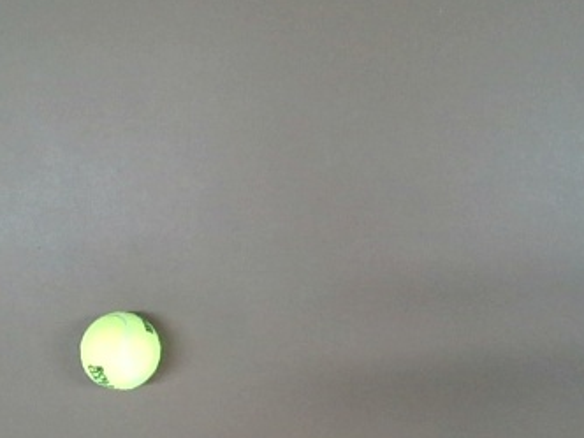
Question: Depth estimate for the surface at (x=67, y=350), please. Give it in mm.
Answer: 611 millimeters.

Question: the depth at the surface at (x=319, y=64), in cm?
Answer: 63 centimeters.

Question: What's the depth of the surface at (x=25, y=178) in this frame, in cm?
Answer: 61 centimeters.

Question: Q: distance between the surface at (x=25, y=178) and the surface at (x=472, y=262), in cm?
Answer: 41 centimeters.

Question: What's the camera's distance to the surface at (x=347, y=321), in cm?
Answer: 62 centimeters.

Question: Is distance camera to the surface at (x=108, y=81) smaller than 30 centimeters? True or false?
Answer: False.

